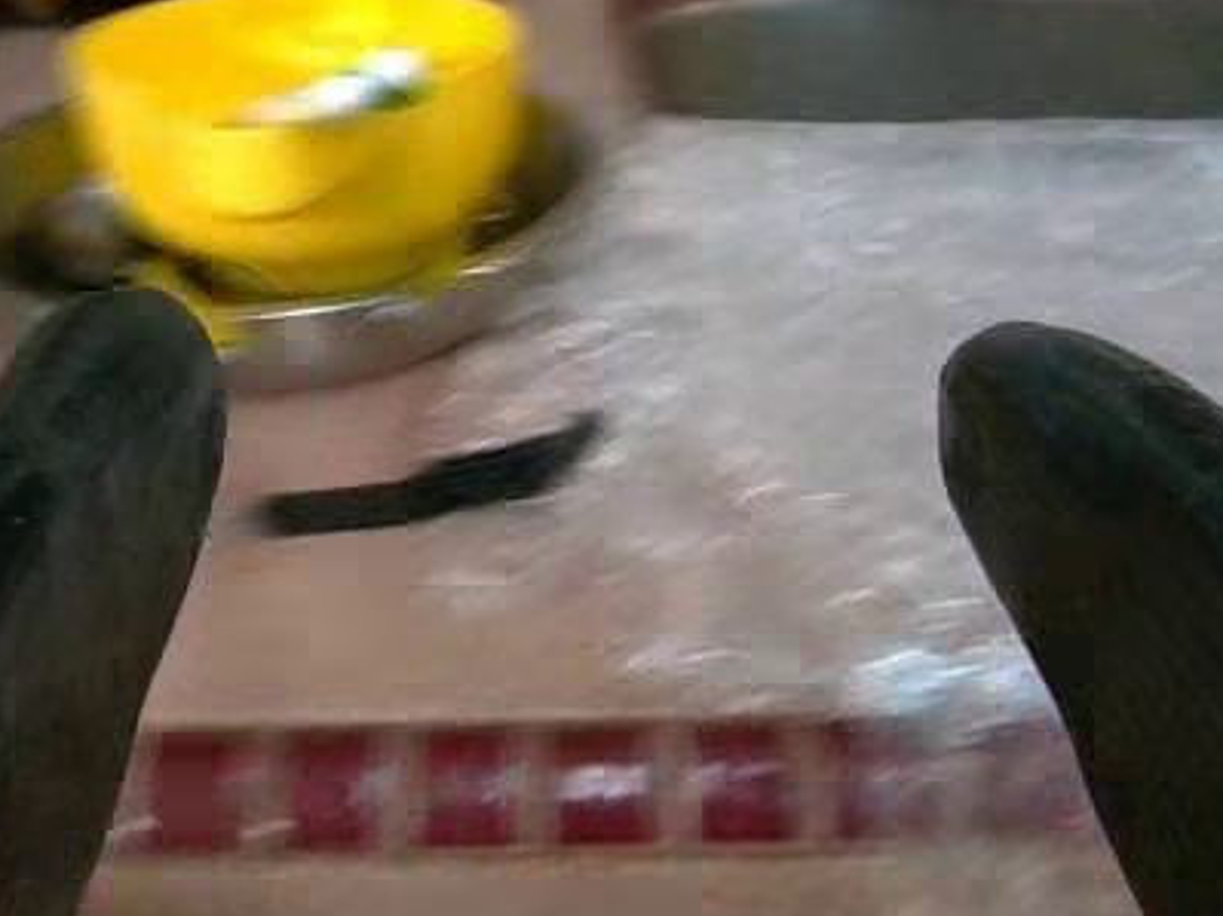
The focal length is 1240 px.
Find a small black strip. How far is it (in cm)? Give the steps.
Location: (430, 479)
Endpoints: (266, 533), (600, 442)
Size in pixels = √((600 − 266)² + (533 − 442)²) = 346 px
Physical size ≈ 6.3 cm
Distance = focal length × physical size ÷ size in pixels = 1240 × 6.3 ÷ 346 = 22.6 cm
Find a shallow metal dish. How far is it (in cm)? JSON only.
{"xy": [32, 219], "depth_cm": 30.6}
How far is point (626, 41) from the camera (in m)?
0.51
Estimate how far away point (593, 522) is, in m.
0.21
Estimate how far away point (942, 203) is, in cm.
26.7
